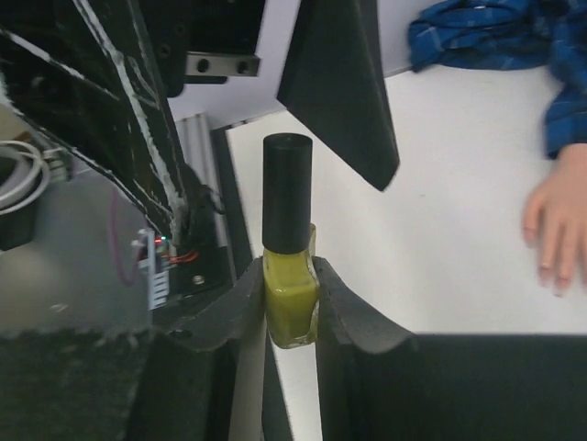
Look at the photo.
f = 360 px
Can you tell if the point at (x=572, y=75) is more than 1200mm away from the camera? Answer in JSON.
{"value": false}

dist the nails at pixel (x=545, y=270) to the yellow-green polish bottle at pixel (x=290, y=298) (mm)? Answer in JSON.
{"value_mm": 450}

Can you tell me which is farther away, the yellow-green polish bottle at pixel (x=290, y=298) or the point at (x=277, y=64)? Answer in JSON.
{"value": "point at (x=277, y=64)"}

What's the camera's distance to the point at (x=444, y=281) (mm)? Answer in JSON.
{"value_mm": 462}

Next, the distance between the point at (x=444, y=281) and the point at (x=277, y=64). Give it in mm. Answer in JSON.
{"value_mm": 512}

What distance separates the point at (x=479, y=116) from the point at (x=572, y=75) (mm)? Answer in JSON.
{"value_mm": 140}

